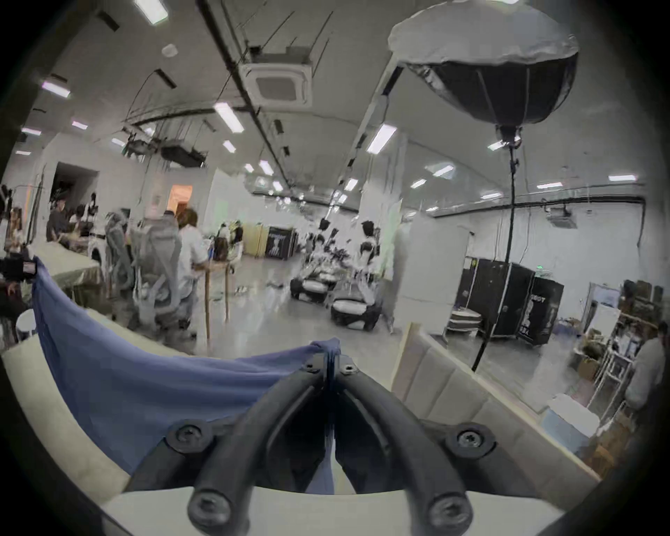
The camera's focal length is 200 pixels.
Prompt: In this picture, how far from the camera is pixel (439,313), in centimetres?
Response: 288

Prompt: how far past pixel (207,332) is pixel (279,327), depth-wise
Give it in centimetres.
Response: 63

Prompt: Which is at less depth: pixel (169,315) or pixel (355,317)?
Response: pixel (169,315)

Prompt: How far is it from pixel (169,315) over to pixel (439,313), in centimetres?
Response: 342

Prompt: What's the distance between pixel (439,244) and pixel (451,374), in centimetres?
Response: 266

